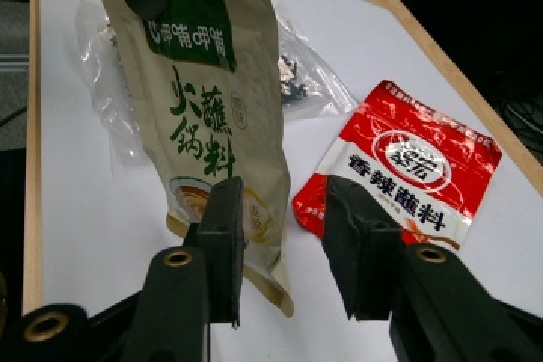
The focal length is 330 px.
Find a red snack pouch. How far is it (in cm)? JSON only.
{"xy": [417, 157], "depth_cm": 35.2}
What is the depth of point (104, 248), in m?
0.248
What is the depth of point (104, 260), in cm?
24.3
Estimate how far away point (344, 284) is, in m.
0.084
